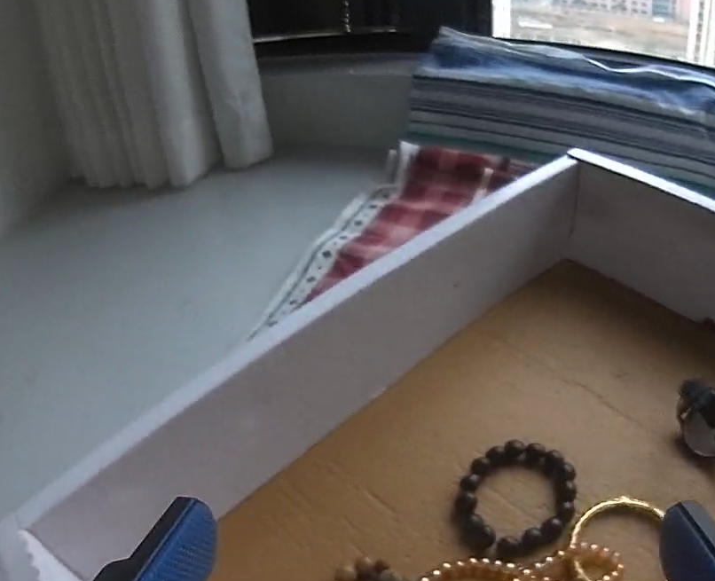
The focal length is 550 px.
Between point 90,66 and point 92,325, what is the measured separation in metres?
0.41

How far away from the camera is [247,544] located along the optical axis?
0.28m

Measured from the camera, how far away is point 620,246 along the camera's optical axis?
0.42 meters

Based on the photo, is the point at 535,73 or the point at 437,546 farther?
the point at 535,73

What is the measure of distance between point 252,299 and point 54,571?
31.6 centimetres

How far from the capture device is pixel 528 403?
34.1cm

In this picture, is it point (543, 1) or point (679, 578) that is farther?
point (543, 1)

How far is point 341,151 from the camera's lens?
74.9cm

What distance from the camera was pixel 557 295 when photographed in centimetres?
42.4

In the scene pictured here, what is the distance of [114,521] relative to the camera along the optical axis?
9.55 inches

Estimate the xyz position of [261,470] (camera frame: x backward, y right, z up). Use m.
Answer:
(-0.309, -0.059, -0.105)

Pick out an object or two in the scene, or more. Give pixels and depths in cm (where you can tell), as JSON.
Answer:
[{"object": "gold bangle", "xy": [616, 534]}, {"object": "white box", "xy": [297, 374], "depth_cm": 29.7}, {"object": "dark bead bracelet", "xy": [514, 498]}, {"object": "grey sill", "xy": [22, 312], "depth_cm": 54.9}]

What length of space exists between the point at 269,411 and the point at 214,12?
558 millimetres

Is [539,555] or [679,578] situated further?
[539,555]

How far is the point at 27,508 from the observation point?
208 millimetres

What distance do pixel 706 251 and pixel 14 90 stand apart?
0.92 meters

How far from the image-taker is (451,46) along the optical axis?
2.083 feet

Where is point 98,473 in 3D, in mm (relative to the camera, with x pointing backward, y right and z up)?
(-227, -124, -81)
